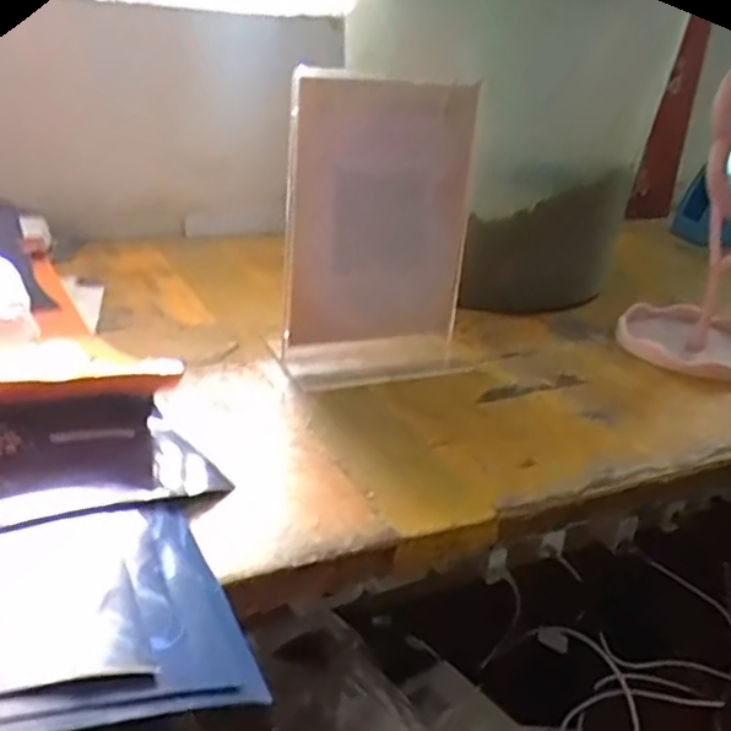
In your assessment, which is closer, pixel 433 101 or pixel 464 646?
pixel 433 101

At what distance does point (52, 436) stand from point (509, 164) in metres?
0.428

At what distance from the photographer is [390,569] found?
0.956 ft

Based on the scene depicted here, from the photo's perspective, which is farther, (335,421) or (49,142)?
(49,142)

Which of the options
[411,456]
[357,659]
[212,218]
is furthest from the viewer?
[212,218]

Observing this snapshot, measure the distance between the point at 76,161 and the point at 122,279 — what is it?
0.197 meters

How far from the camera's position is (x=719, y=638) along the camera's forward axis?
0.841 meters

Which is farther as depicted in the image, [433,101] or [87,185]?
[87,185]

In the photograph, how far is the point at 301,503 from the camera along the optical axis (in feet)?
0.991

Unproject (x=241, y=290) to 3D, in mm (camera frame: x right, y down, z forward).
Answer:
(-86, -52, 529)

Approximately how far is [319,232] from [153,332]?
12.1cm

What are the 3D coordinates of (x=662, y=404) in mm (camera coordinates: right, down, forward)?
(160, 21, 414)

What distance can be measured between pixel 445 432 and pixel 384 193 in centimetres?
13.0

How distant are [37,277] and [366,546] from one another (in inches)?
12.08

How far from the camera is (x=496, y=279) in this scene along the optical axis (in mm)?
535

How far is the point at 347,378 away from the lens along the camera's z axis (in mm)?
413

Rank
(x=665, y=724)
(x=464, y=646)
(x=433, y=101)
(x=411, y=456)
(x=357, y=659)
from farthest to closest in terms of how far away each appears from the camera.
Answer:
(x=464, y=646), (x=665, y=724), (x=357, y=659), (x=433, y=101), (x=411, y=456)

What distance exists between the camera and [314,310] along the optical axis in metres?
0.411

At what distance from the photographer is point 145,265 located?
55.2 centimetres

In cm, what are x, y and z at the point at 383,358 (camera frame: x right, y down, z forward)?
(1.0, -0.4, 43.1)

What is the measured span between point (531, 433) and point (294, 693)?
0.963ft

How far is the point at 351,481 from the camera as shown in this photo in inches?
12.68

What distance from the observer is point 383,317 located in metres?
0.429
